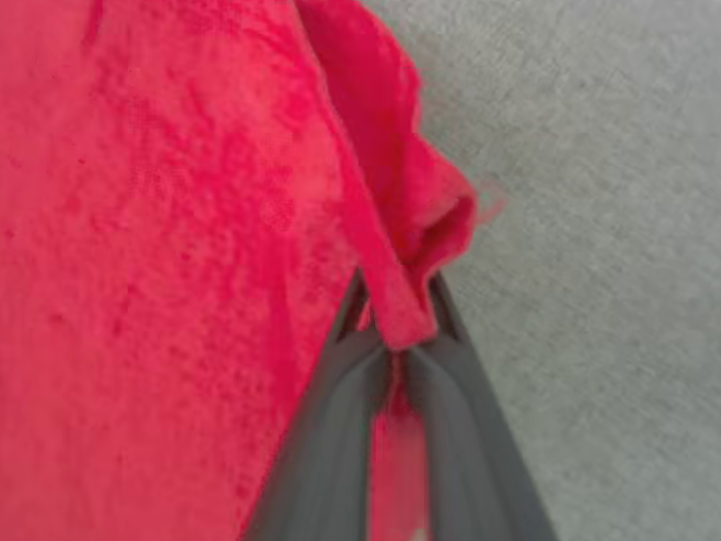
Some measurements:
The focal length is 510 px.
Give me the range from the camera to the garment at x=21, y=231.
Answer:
144mm
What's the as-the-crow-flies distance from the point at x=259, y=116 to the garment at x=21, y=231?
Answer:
74mm
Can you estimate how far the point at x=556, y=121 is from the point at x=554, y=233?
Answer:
34mm
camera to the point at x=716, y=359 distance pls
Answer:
153mm
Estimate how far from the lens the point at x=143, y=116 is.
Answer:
144mm
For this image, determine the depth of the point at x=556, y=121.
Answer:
145mm
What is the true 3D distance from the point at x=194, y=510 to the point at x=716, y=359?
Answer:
167mm
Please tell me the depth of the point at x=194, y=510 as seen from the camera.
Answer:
153mm
